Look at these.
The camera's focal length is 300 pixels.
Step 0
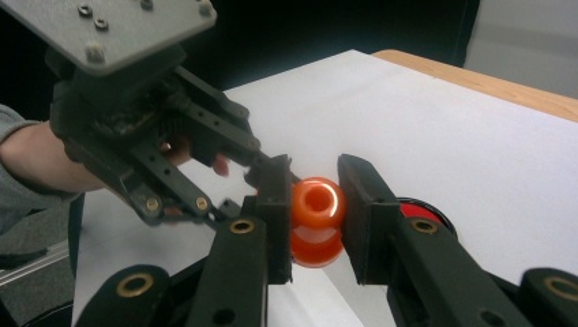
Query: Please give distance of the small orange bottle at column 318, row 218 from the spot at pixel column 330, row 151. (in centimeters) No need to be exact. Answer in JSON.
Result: {"result_cm": 25}
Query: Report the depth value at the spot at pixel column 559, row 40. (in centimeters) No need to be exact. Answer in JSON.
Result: {"result_cm": 119}
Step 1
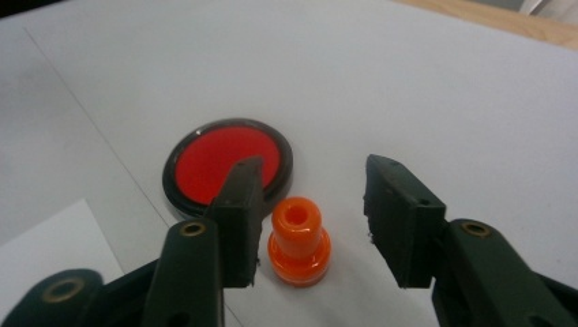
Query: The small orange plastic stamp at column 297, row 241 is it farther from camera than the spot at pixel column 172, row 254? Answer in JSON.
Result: {"result": true}
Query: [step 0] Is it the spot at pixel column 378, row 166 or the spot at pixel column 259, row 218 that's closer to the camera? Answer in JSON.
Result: {"result": "spot at pixel column 259, row 218"}
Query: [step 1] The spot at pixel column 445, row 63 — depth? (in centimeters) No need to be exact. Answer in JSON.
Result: {"result_cm": 22}
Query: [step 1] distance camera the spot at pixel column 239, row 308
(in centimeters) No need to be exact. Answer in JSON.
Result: {"result_cm": 12}
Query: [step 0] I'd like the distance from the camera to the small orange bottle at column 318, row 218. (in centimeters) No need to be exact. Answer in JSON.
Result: {"result_cm": 9}
